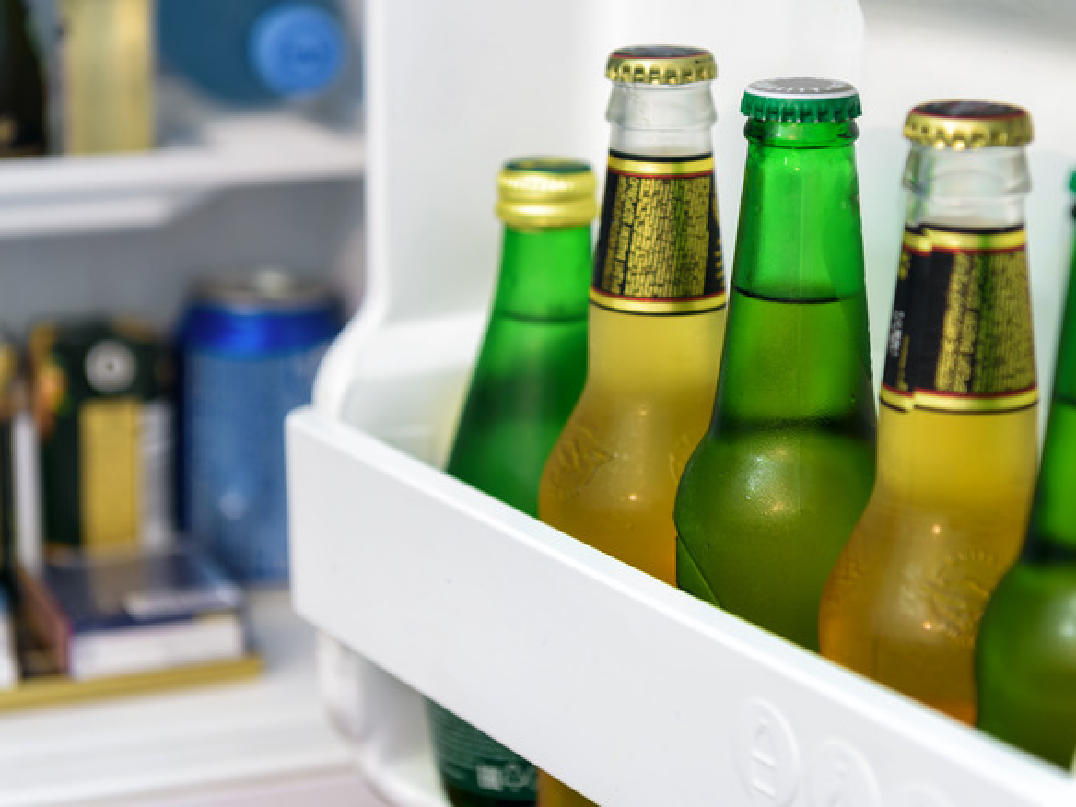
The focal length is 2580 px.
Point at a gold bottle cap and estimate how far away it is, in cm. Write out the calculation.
Location: (968, 126)
Opposite edges: (907, 126), (1032, 128)
Span in pixels = √((1032 − 907)² + (128 − 126)²) = 125 px
Real span ≈ 3.1 cm
Distance = focal length × real span ÷ span in pixels = 2580 × 3.1 ÷ 125 = 64.0 cm
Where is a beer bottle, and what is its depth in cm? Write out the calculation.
Location: (947, 417)
Opposite edges: (909, 693), (986, 102)
Span in pixels = √((986 − 909)² + (693 − 102)²) = 596 px
Real span ≈ 15.4 cm
Distance = focal length × real span ÷ span in pixels = 2580 × 15.4 ÷ 596 = 66.7 cm
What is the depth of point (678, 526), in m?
0.763
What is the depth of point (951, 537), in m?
0.679
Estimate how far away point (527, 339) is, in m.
0.857
